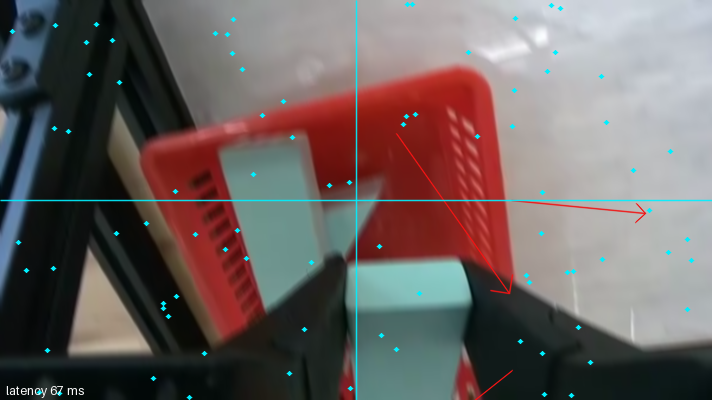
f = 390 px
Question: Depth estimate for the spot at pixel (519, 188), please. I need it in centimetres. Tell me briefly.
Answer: 17.3cm from the camera.

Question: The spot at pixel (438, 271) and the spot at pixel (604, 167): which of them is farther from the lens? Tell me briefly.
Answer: Looks like the spot at pixel (604, 167).

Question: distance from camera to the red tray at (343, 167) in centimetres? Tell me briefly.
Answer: Its depth is about 18.0cm.

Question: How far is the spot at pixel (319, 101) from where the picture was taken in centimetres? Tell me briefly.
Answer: Approximately 11.6cm.

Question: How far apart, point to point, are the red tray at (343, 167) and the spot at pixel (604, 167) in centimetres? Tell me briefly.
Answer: The distance is about 11.6cm.

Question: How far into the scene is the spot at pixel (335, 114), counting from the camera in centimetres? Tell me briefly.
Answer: 11.8cm.

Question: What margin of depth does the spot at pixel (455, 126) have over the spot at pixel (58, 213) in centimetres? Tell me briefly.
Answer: Looks like 3.2cm.

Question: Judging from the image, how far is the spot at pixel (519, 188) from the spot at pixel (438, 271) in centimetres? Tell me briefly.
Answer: Close to 10.0cm.

